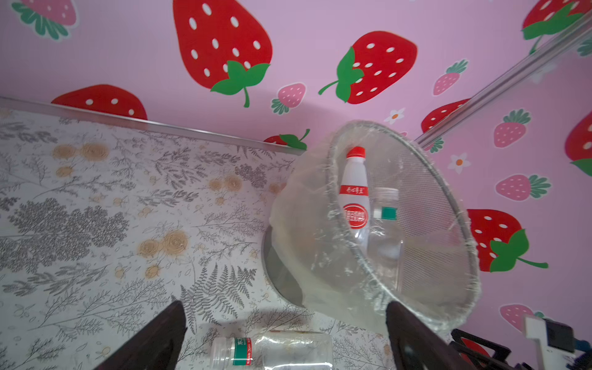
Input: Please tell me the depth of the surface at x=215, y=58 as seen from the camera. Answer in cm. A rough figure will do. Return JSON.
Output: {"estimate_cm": 38}
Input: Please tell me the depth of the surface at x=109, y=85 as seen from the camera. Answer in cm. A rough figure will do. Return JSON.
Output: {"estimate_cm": 37}
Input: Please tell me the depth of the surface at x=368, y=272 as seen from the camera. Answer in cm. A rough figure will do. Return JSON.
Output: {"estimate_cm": 19}
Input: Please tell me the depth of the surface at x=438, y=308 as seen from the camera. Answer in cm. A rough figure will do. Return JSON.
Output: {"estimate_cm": 24}
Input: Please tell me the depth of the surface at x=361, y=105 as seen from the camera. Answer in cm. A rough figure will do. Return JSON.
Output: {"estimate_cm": 56}
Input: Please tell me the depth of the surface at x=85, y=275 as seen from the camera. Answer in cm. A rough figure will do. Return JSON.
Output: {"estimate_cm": 31}
